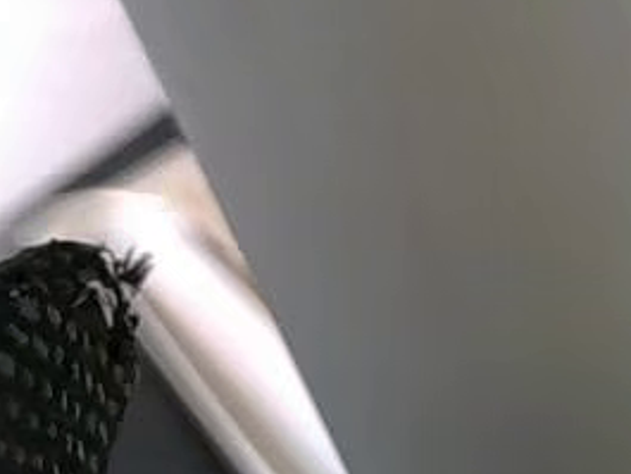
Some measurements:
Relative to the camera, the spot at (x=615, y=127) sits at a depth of 4.5 centimeters.
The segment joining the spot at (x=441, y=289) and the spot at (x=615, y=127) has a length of 1.2 centimeters.
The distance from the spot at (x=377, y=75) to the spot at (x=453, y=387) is 1.9 centimeters.
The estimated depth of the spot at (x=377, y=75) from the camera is 4.2 centimeters.
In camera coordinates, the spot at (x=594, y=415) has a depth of 5.2 centimeters.
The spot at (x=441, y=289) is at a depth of 4.9 centimeters.
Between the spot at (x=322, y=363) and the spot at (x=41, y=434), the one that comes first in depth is the spot at (x=322, y=363).
